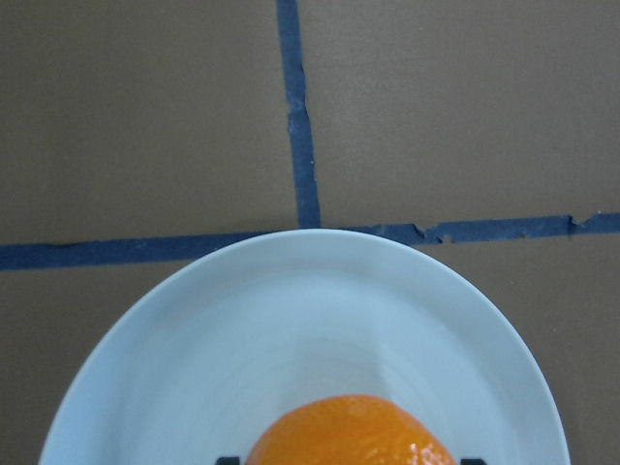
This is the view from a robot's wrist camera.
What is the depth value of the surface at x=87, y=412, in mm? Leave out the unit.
149
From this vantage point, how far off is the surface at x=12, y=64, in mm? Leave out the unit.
182
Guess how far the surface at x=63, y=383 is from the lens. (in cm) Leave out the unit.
16.4
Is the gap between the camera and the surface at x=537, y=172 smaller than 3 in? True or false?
false
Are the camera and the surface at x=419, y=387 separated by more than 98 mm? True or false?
true
